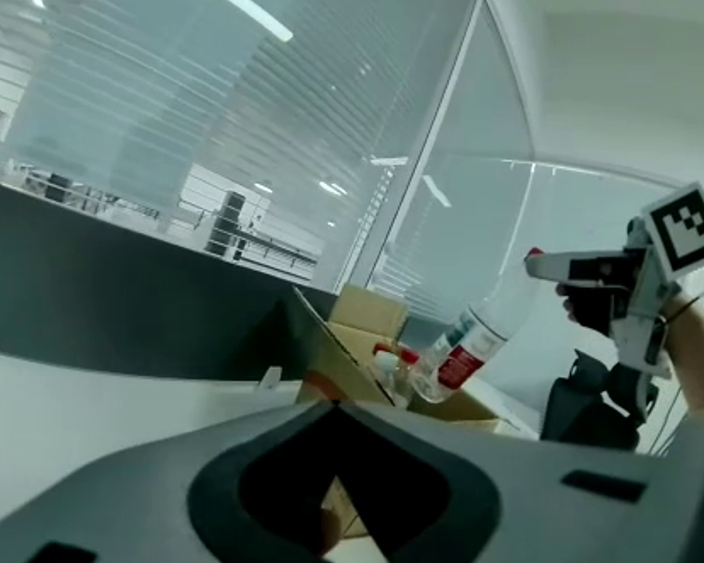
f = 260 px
How far away does the box at <366, 334> sit from the point where this was shot?
(A) 55.2 cm
(B) 34.2 cm
(A) 55.2 cm

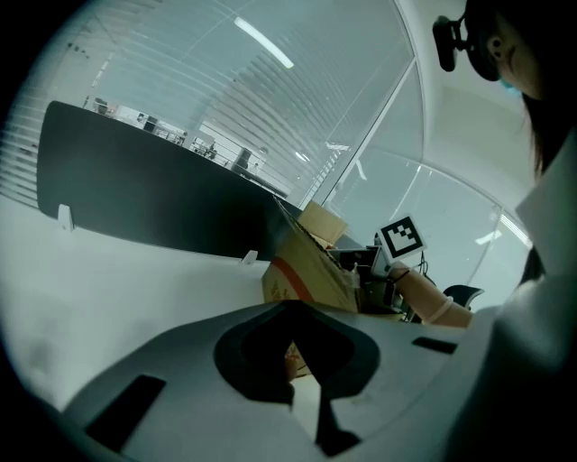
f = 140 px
How far away does the surface at <302, 198> sit from the point where this was shot?
(A) 53.8 cm
(B) 95.2 cm
(C) 168.6 cm
(D) 298.5 cm
(A) 53.8 cm

